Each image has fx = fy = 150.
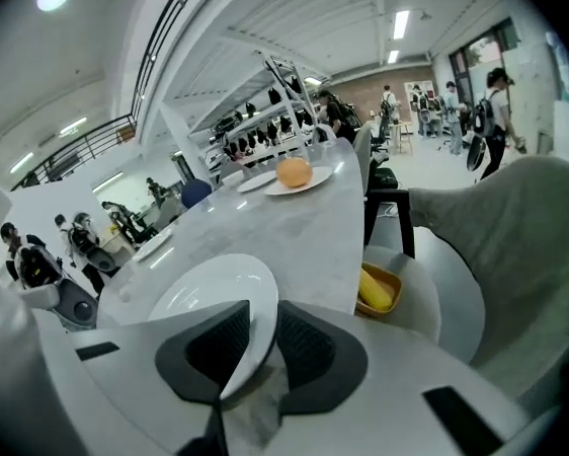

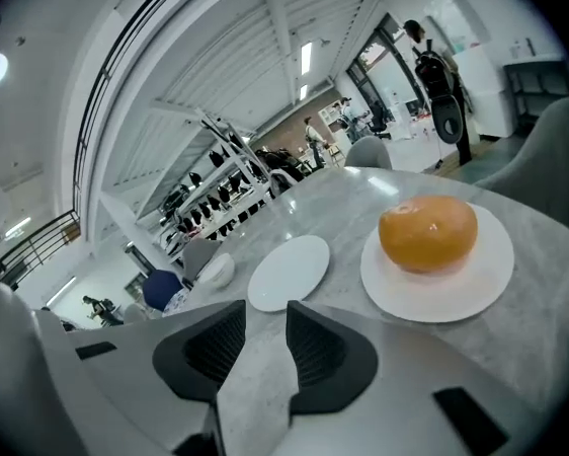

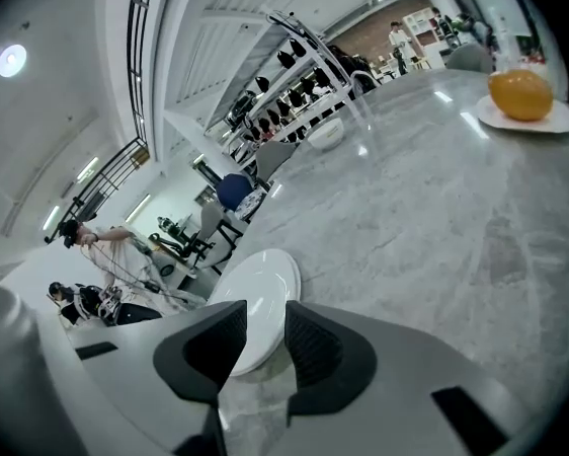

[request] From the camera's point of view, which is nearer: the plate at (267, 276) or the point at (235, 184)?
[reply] the plate at (267, 276)
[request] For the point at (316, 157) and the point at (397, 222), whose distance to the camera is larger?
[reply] the point at (316, 157)
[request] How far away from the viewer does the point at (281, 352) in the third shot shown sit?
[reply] ~11.6 cm
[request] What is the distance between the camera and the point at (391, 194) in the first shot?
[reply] ~37.6 cm
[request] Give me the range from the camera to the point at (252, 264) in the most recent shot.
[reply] ~22.8 cm
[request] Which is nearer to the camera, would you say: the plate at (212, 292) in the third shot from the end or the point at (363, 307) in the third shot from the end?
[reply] the plate at (212, 292) in the third shot from the end
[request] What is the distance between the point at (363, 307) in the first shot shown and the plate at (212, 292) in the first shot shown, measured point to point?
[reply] ~31.7 cm
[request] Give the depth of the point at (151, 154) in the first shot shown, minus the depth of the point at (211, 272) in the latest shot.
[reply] 139.5 cm
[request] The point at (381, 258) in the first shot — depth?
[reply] ~43.4 cm
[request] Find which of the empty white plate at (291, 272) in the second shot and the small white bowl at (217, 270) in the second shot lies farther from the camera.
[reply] the small white bowl
